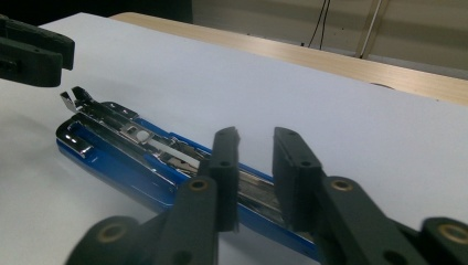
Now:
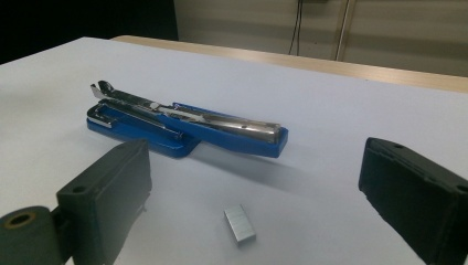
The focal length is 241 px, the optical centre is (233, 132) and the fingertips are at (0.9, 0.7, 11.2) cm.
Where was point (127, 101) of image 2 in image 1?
[107, 122]
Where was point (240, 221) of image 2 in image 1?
out of view
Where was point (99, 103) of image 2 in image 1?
[72, 119]
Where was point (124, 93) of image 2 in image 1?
[104, 108]
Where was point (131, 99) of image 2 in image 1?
[113, 120]
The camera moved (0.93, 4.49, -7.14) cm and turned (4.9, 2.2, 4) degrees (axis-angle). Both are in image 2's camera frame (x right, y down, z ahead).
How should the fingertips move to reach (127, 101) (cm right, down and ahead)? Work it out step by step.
Match in image 1: (107, 122)
Lens distortion: small
Corrected for the turn = (107, 122) rotated by (-4.9, -2.2, -4) degrees = (95, 152)
Shift in y = 152 - 101 = 51 px
Pixels from centre = 152 - 132 = 20 px
Depth = (focal length * move down - pixels from centre * move ahead) / shift = (241 * 4.49 - 20 * (-7.14)) / 51 = (1082.09 - (-142.8)) / 51 = 1224.89 / 51 = 24.0 cm
Right of the camera = (x - centre x) * depth / focal length = (127 - 233) * 24.0 / 241 = -10.6 cm
Down from the camera = (y - centre y) * depth / focal length = (101 - 132) * 24.0 / 241 = -3.1 cm
Offset = (right, down, depth) - fingertips = (-10.6, -3.1, 24.0) - (0.9, 0.7, 11.2) = (-11.5, -3.8, 12.8) cm
Between the fingers? no
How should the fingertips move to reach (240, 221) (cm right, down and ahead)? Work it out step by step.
Match in image 1: out of view, so can't triangulate
Estimated depth: about 15.4 cm
Right of the camera = (x - centre x) * depth / focal length = (240 - 233) * 15.4 / 241 = 0.4 cm
Down from the camera = (y - centre y) * depth / focal length = (221 - 132) * 15.4 / 241 = 5.7 cm
Offset = (right, down, depth) - fingertips = (0.4, 5.7, 15.4) - (0.9, 0.7, 11.2) = (-0.5, 5.0, 4.2) cm
Between the fingers? no
